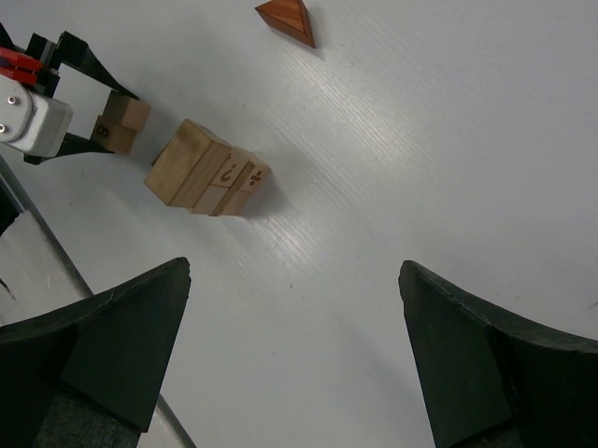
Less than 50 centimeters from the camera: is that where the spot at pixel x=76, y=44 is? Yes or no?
Yes.
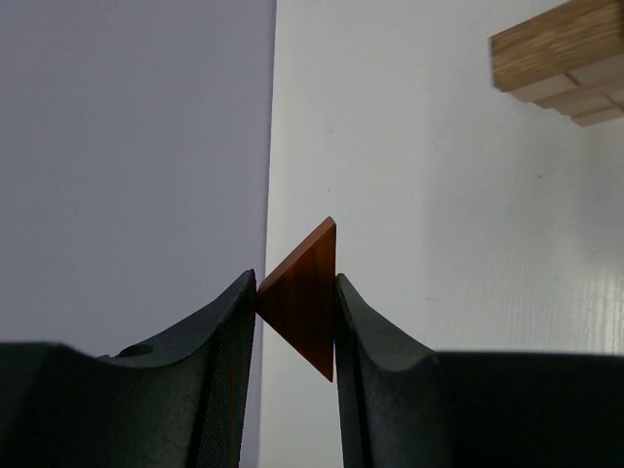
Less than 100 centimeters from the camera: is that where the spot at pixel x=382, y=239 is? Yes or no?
Yes.
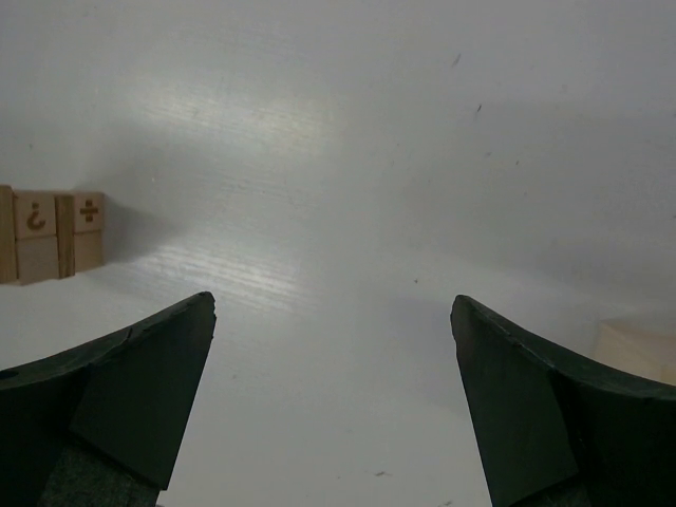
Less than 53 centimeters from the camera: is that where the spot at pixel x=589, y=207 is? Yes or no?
Yes.
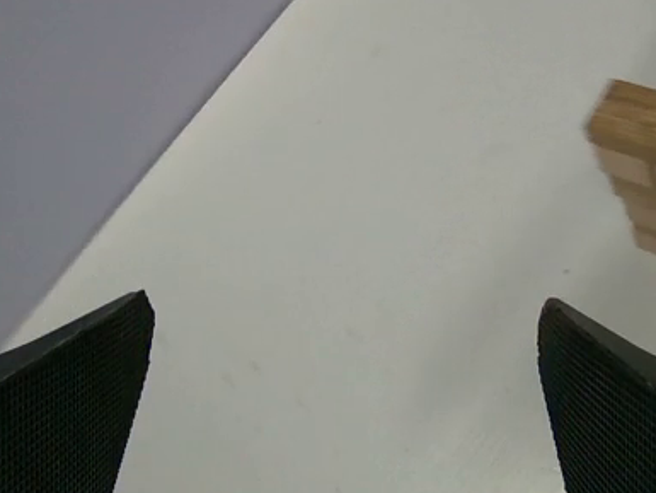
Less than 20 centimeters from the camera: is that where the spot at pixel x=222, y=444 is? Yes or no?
No.
